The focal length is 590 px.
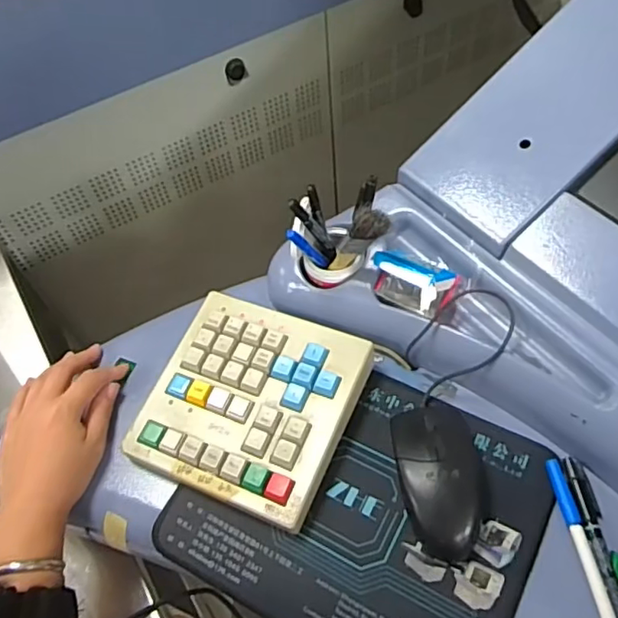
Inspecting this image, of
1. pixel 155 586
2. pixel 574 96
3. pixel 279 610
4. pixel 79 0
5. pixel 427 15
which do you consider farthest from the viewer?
pixel 427 15

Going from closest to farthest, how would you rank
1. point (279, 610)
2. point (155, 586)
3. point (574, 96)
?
point (279, 610) → point (574, 96) → point (155, 586)

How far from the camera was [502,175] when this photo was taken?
500mm

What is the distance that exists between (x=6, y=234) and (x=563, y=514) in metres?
0.809

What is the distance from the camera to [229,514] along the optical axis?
1.485 ft

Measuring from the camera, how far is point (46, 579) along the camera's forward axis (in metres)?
0.425

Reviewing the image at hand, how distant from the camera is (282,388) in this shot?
47.7 cm

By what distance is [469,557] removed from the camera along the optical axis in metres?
0.418

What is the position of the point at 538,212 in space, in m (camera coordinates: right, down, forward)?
(0.185, -0.078, 0.477)

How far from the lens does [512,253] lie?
476mm

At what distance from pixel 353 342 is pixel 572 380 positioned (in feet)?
0.550

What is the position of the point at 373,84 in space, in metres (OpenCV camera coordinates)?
(0.116, -0.403, 1.062)

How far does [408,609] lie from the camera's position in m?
0.405

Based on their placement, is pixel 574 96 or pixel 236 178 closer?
pixel 574 96

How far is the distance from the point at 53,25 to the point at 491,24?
79.4 cm

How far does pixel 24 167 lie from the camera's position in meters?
0.805

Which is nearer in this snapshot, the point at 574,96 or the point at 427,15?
the point at 574,96

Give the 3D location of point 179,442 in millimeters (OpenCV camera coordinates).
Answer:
(-102, 105, 468)

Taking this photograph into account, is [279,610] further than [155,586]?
No

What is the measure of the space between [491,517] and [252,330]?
0.780 feet

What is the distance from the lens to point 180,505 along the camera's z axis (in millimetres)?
464

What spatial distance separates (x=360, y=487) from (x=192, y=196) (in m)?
0.694

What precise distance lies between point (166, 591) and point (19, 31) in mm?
608
